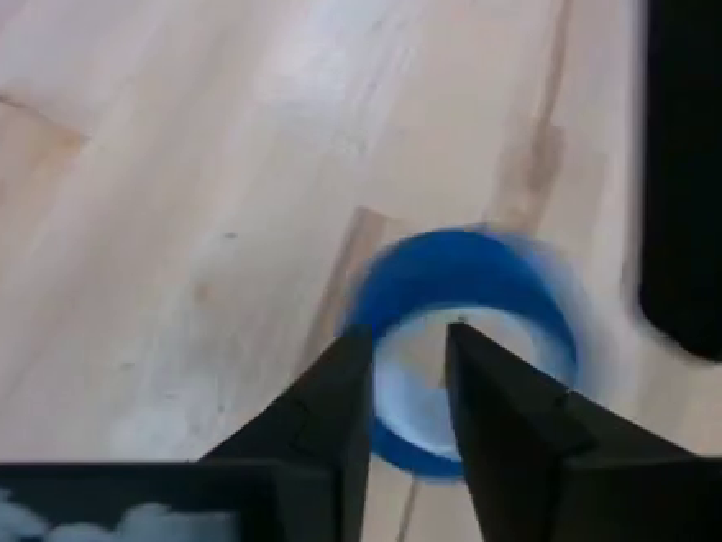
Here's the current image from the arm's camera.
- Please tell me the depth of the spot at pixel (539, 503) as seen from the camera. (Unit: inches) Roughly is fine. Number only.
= 3
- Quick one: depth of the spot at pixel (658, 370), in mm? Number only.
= 185
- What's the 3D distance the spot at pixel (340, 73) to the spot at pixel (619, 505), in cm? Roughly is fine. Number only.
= 18
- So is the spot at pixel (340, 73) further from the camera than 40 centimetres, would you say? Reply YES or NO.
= NO
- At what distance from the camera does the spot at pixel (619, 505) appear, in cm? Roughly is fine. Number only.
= 5
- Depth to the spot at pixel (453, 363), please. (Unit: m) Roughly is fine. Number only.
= 0.11
